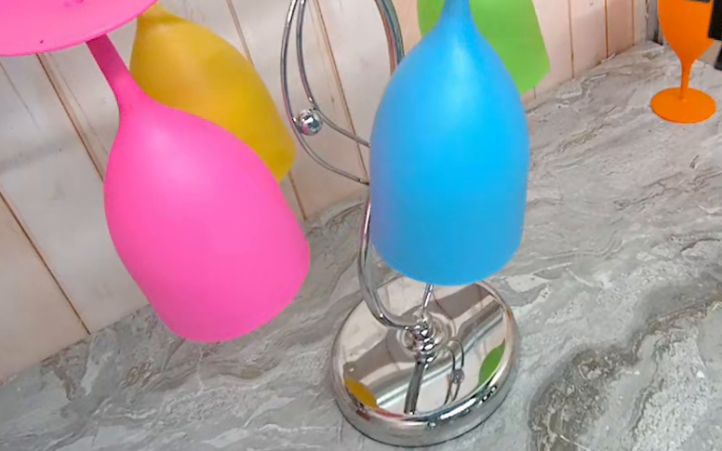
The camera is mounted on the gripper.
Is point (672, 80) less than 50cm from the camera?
No

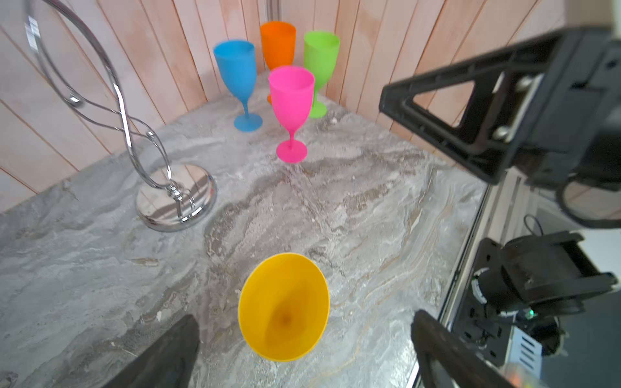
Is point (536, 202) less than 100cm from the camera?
Yes

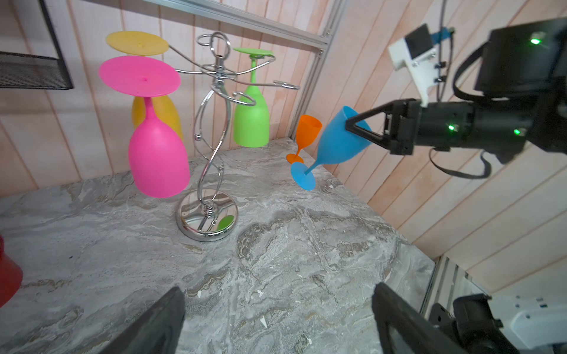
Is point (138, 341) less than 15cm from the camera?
Yes

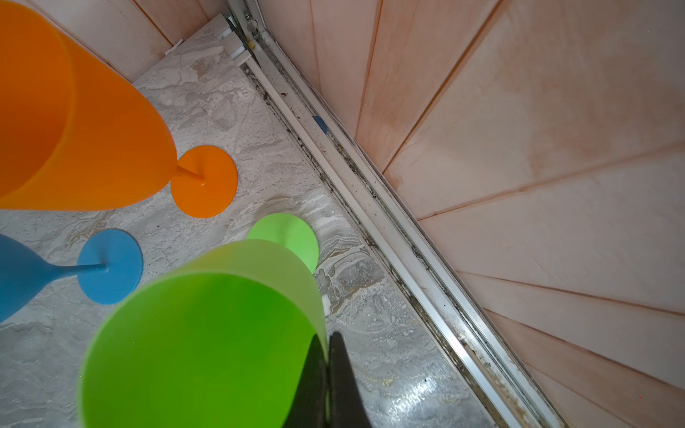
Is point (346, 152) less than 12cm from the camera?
No

